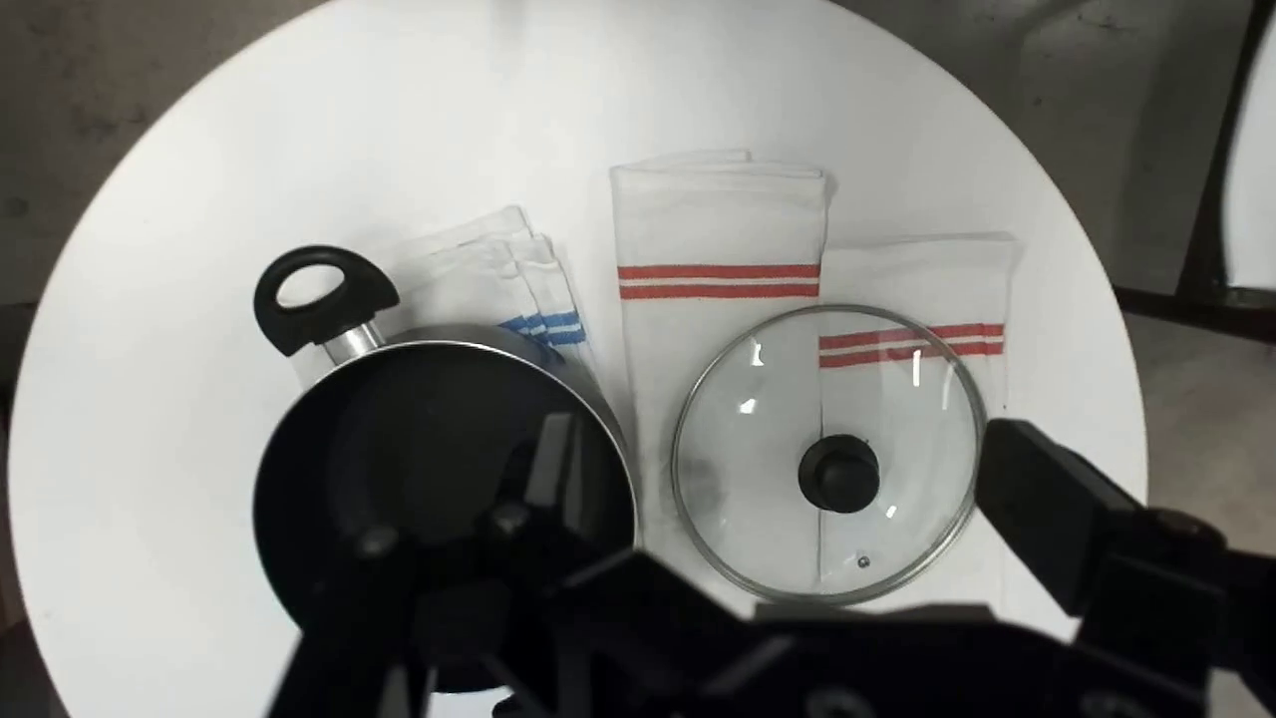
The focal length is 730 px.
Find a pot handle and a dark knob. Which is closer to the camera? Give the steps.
Pot handle: pixel (303, 325), depth ≈ 44.2 cm
Dark knob: pixel (839, 482), depth ≈ 54.0 cm
Compare the depths: 44.2 < 54.0
Answer: pot handle
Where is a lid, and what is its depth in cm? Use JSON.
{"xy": [830, 422], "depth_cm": 57.8}
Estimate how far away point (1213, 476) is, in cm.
149.9
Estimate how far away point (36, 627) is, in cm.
60.0
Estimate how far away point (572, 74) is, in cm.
52.0
